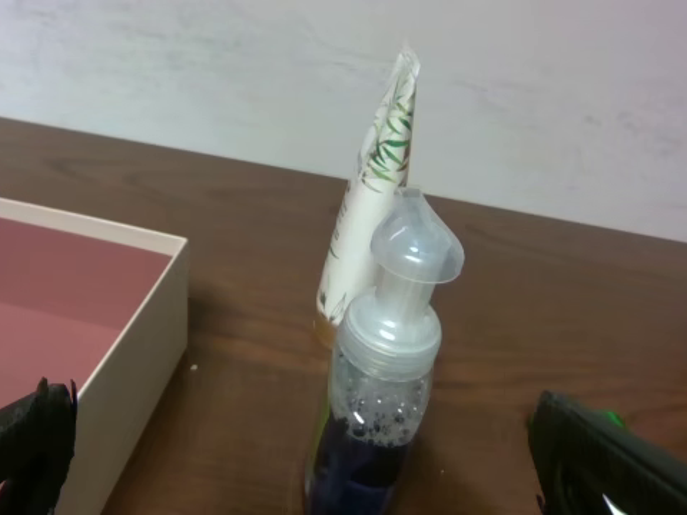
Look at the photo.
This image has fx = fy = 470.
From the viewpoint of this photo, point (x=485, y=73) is 20.1 in away.
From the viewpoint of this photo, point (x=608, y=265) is 21.3 in away.
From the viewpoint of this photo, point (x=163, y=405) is 11.0 in away.
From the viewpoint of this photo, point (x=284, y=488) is 10.0 in away.
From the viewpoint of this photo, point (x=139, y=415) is 9.6 in away.
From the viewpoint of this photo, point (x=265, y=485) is 9.9 in away.
